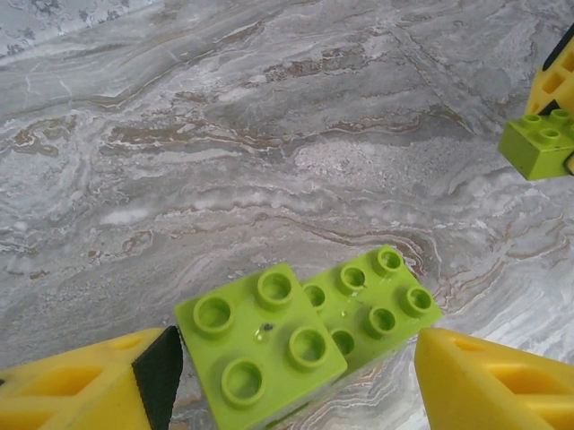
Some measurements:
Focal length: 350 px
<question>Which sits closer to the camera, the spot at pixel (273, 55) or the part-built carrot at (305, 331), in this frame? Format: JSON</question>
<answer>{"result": "part-built carrot at (305, 331)"}</answer>
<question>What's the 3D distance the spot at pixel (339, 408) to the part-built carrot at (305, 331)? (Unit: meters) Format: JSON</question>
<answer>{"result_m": 0.129}</answer>
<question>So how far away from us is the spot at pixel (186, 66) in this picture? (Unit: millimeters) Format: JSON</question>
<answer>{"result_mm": 356}</answer>
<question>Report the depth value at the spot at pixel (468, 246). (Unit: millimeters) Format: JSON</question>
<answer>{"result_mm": 250}</answer>
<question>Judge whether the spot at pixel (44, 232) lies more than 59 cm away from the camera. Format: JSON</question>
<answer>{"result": false}</answer>
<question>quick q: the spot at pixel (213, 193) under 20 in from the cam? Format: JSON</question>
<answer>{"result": true}</answer>
